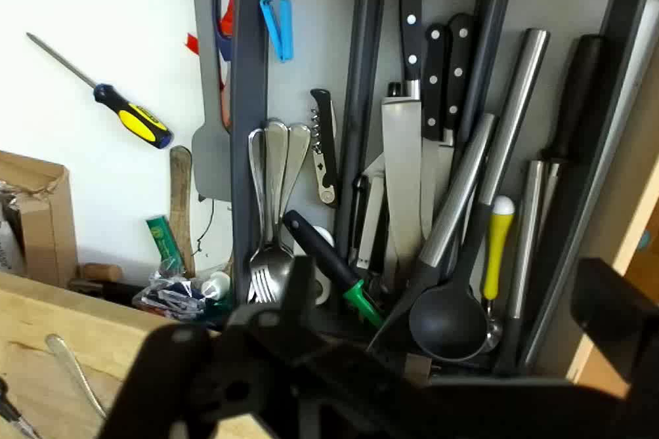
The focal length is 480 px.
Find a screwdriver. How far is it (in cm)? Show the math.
Position in the image: (145, 126)
Edges: (30, 39), (169, 143)
Size in pixels = sqrt((169 - 30)^2 + (143 - 39)^2) = 174 px
Real size ≈ 19.7 cm
Depth = focal length * real size / size in pixels = 480 * 19.7 / 174 = 54.3 cm
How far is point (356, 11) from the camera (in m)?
0.43
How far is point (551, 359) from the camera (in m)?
0.49
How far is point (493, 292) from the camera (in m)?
0.51
